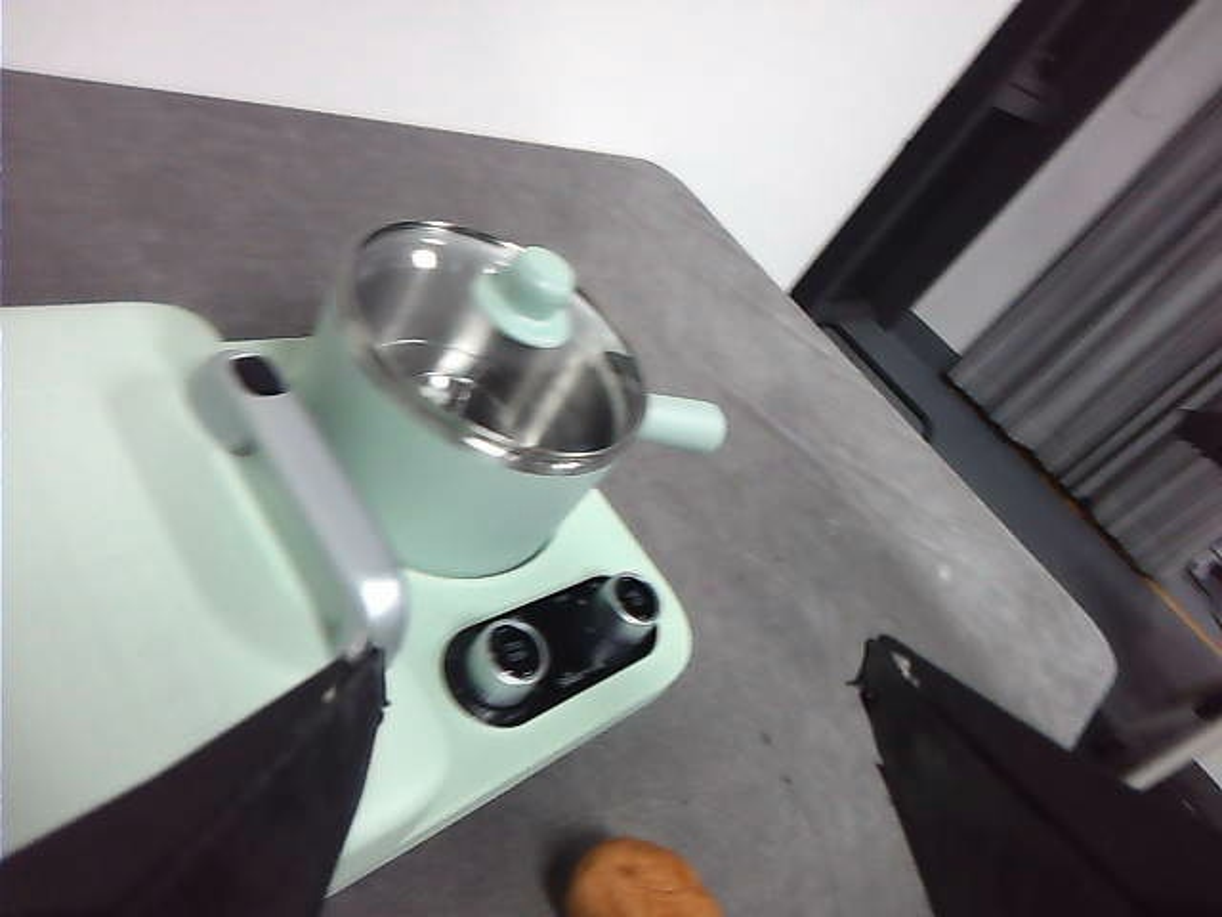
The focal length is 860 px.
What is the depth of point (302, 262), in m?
0.604
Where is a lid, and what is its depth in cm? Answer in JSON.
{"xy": [472, 325], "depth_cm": 40.2}
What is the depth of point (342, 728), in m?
0.107
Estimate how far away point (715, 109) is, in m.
1.115
